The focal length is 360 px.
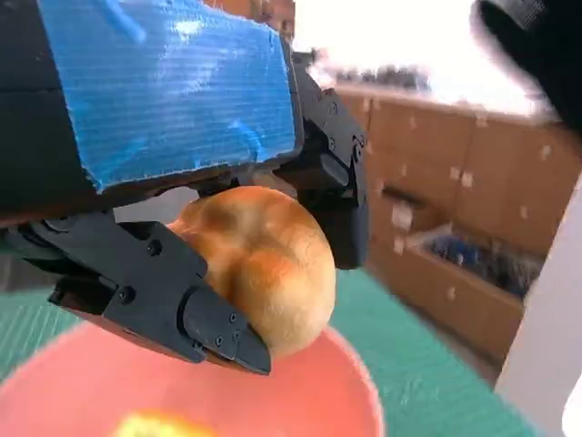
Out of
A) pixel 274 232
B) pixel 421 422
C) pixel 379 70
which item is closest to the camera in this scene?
pixel 274 232

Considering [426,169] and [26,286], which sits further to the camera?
[426,169]

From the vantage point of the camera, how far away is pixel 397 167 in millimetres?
1759

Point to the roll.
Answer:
(268,269)

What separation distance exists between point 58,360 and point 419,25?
6.911ft

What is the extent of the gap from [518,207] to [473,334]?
510 millimetres

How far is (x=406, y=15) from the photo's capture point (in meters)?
1.87

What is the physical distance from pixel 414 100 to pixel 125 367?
1.68m

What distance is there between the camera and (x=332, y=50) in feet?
7.69

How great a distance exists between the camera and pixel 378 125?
5.961ft

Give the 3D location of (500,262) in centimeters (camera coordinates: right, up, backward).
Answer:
(82.1, -16.2, -137.9)

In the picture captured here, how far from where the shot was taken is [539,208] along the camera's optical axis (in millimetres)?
1284

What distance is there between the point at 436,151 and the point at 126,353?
5.227 ft

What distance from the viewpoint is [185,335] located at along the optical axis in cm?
10.0

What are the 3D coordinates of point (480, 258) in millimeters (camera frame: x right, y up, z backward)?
(756, -147, -1403)

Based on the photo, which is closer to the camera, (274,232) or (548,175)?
(274,232)

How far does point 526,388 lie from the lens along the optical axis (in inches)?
31.08

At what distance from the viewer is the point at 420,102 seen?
63.02 inches
